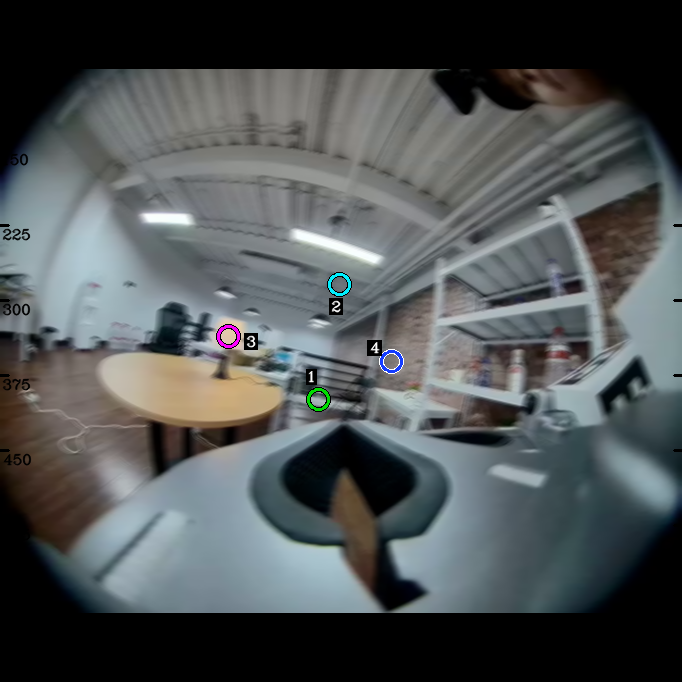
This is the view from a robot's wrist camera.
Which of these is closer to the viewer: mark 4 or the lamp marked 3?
the lamp marked 3
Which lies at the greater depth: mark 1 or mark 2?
mark 2
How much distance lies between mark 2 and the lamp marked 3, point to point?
around 3.41 metres
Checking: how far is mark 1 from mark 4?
around 1.63 metres
